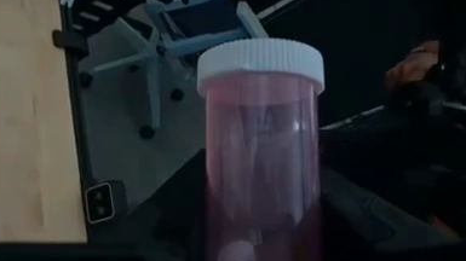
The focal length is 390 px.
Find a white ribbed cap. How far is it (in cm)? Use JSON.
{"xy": [255, 54], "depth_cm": 7.9}
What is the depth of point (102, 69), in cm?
184.0
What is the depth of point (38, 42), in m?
0.541
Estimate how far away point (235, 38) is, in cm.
149.4
